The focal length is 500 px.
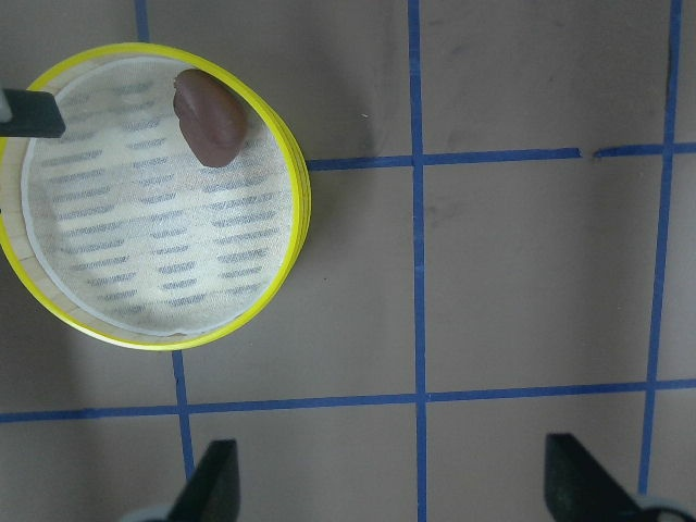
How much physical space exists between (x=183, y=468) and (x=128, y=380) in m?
0.110

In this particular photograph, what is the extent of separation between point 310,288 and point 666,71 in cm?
38.7

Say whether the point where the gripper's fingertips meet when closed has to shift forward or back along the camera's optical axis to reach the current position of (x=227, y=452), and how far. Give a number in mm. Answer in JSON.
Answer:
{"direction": "back", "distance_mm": 25}

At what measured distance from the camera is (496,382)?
51.3 cm

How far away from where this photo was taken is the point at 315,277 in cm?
49.0

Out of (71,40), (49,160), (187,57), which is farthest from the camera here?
(71,40)

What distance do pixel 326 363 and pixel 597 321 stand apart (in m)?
0.275

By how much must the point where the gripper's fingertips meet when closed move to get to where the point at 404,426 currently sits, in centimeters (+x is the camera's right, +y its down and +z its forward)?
(4.1, 11.5, 36.2)

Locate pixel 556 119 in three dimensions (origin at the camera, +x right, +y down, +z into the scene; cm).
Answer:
(18.6, -12.8, 46.4)

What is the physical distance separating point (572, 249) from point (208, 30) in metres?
0.395

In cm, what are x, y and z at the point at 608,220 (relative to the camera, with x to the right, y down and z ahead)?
(24.4, -3.6, 48.3)

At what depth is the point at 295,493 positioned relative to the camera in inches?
21.04

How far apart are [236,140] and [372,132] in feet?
0.482

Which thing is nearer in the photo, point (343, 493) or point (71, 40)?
point (71, 40)

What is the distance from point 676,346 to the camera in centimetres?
50.8

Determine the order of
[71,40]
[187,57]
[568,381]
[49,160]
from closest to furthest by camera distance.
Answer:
[187,57]
[49,160]
[71,40]
[568,381]

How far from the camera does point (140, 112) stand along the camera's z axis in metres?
0.377

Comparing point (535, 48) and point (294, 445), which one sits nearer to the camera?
point (535, 48)

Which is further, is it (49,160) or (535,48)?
(535,48)

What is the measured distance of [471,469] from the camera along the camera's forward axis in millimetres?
531

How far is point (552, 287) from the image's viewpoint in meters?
0.495

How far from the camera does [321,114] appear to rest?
0.461 meters

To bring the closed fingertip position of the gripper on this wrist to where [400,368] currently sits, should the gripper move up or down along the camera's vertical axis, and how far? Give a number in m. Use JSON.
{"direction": "down", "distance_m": 0.052}

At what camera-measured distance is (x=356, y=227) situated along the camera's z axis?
1.579 ft

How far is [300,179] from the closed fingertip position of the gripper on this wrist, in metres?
0.255

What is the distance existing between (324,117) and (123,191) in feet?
0.608

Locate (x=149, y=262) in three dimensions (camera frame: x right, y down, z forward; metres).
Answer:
(-0.162, 0.004, 0.396)
